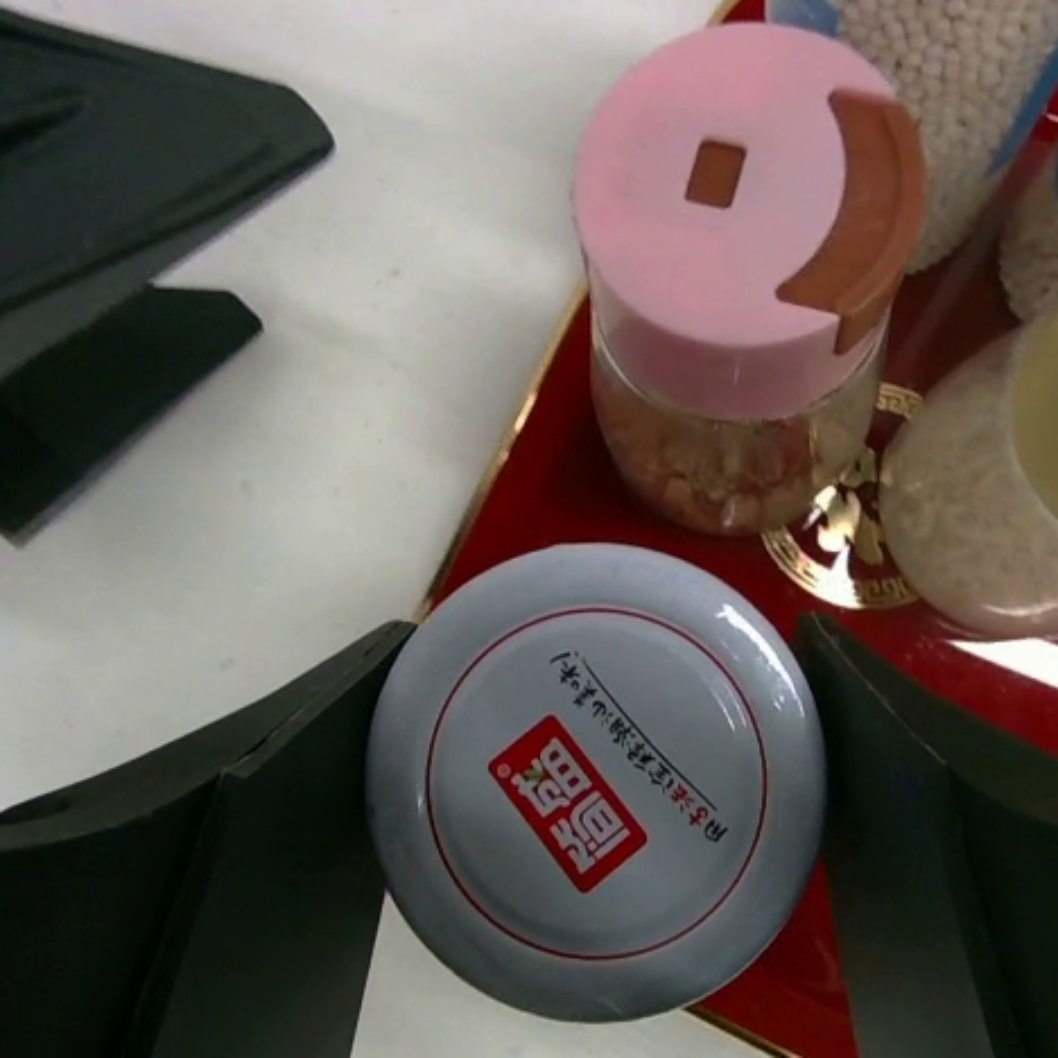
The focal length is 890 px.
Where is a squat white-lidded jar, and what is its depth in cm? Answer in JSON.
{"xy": [595, 758], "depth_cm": 11.5}
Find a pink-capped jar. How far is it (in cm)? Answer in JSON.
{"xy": [751, 163], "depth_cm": 11.6}
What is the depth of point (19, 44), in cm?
12.7
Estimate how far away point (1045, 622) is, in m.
0.184
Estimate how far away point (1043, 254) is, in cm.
19.4
